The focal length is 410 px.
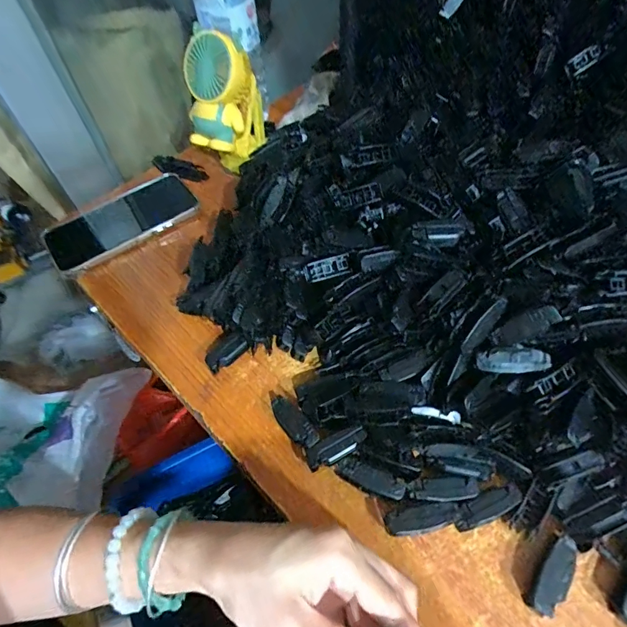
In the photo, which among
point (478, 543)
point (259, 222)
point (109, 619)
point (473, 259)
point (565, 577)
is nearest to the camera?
point (565, 577)

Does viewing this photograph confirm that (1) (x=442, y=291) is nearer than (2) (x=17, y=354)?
Yes

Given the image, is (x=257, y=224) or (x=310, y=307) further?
(x=257, y=224)

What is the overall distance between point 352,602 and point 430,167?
351 millimetres

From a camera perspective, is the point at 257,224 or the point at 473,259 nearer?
the point at 473,259

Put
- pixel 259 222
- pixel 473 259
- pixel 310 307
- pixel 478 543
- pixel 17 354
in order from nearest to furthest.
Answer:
1. pixel 478 543
2. pixel 473 259
3. pixel 310 307
4. pixel 259 222
5. pixel 17 354

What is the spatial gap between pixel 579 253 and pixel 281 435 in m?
0.26

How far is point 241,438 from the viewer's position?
329mm

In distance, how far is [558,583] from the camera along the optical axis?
25.3 centimetres

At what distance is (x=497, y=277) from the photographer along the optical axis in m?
0.31

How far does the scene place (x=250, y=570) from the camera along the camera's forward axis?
0.684 ft

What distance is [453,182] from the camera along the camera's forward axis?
376 millimetres

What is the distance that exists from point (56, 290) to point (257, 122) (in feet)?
3.07

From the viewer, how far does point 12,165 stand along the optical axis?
0.59m

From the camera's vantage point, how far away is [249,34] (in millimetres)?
506

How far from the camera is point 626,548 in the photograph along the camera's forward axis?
0.26m

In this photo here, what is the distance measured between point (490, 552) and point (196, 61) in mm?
510

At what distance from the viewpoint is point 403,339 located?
32.8 centimetres

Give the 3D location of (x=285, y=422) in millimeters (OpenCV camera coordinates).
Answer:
(-22, 85, 320)

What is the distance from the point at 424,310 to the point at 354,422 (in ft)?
0.33

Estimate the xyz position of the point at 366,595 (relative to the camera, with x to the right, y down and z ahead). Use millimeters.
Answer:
(26, 141, 205)

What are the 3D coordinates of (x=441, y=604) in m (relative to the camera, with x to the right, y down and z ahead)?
(0.082, 0.187, 0.263)

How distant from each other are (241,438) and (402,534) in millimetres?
138
